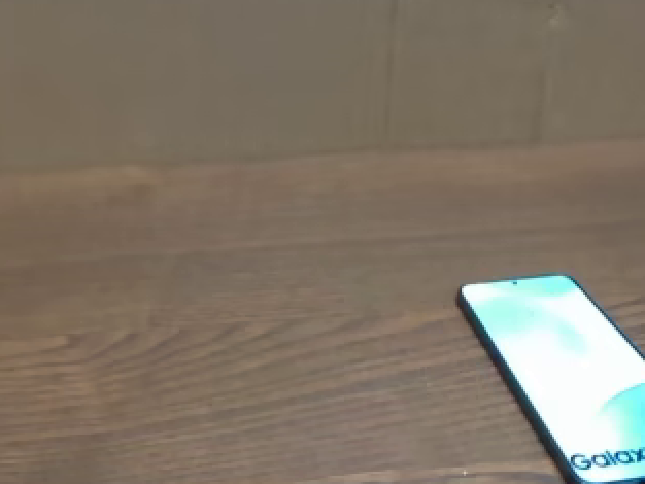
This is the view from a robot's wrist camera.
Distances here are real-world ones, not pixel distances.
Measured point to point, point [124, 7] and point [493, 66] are 325 mm apart.
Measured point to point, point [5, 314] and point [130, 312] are 79 mm apart.
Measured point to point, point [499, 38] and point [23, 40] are 407 mm apart.
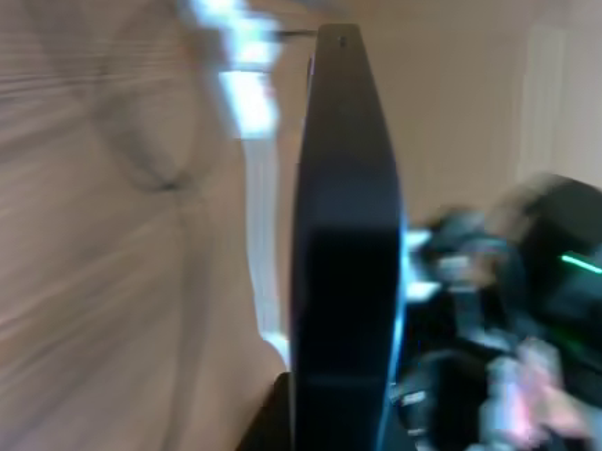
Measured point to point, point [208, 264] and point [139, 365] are 138 mm apart.
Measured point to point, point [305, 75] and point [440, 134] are 304 mm apart.
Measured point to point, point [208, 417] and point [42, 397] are 242 mm apart.
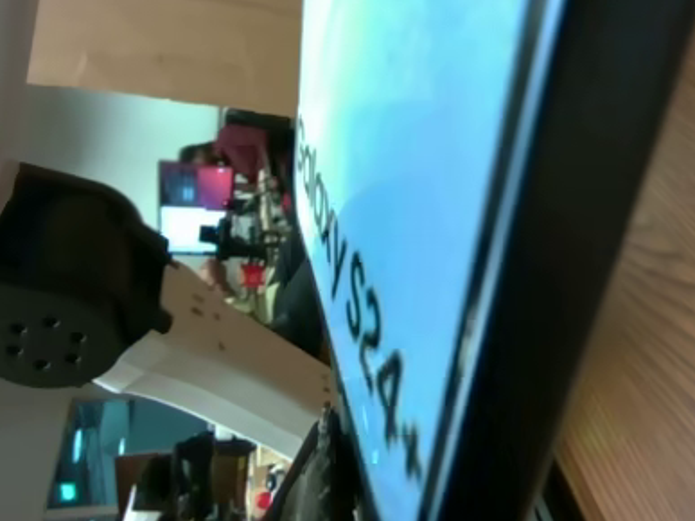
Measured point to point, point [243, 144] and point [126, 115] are 762 mm apart.
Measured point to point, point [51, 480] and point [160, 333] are 4719 mm apart.
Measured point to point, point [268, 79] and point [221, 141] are 3093 mm apart.
